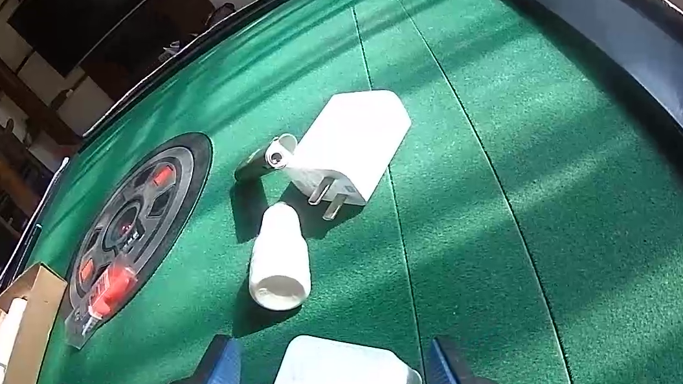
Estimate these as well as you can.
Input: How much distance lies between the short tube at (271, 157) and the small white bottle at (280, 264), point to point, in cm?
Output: I'd say 6.3 cm.
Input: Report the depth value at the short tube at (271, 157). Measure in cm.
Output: It's about 20.0 cm away.
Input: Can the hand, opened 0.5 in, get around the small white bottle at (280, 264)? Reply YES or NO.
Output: NO
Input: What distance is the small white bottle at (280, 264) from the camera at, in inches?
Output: Close to 6.5 in.
